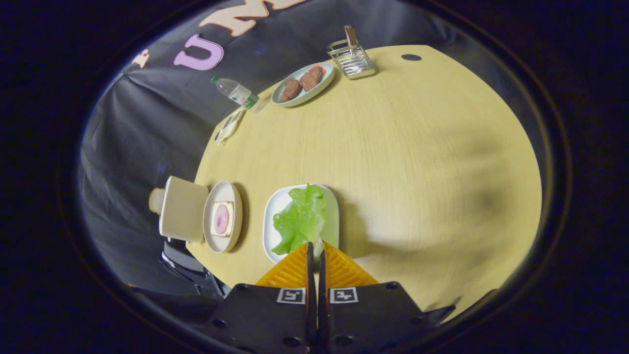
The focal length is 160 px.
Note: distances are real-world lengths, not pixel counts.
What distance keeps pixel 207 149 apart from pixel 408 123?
0.922 metres

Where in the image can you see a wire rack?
[352,60]

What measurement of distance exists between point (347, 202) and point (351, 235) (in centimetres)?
5.3

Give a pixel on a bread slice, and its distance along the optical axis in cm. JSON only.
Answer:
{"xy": [222, 219], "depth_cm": 34.9}

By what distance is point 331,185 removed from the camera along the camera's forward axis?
248 millimetres

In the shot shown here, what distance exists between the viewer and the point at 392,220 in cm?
18.5

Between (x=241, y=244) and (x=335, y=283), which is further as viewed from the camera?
(x=241, y=244)

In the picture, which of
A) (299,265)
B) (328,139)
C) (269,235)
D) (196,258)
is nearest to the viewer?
(299,265)

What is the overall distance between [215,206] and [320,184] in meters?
0.340

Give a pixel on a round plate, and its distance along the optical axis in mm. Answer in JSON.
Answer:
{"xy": [223, 190], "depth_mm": 399}

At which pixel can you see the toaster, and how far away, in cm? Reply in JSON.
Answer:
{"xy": [182, 208], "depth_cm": 37.2}

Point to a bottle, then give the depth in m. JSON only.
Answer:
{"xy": [236, 91], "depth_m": 0.387}

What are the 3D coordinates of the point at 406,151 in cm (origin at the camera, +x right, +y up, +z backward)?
(12.4, 5.3, -20.3)

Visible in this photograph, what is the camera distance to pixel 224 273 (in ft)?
1.061

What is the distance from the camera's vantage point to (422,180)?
181 millimetres

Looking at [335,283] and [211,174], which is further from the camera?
[211,174]

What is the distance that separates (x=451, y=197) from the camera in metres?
0.152

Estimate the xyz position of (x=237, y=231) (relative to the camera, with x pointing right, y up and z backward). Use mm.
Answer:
(-178, -119, -302)

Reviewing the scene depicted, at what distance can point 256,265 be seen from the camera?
0.905 feet

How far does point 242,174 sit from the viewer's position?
0.396m

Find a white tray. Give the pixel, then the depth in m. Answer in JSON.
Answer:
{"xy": [273, 206], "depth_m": 0.277}

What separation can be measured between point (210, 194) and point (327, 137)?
0.385m

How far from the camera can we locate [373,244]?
187mm
